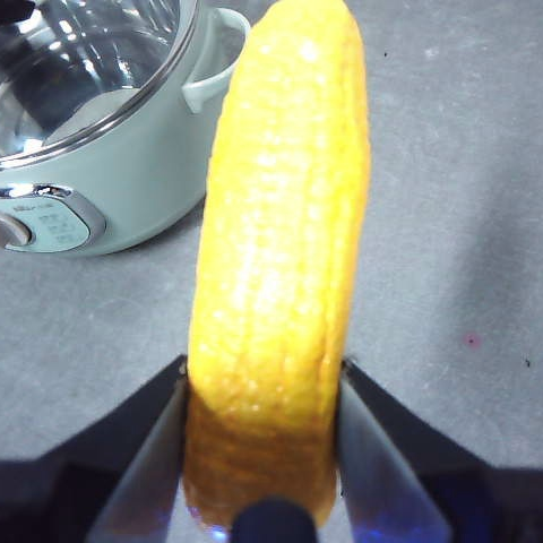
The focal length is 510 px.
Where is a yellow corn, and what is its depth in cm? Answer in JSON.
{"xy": [289, 163], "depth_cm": 10.5}
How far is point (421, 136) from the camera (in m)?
0.43
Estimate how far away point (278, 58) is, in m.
0.11
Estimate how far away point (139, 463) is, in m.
0.08
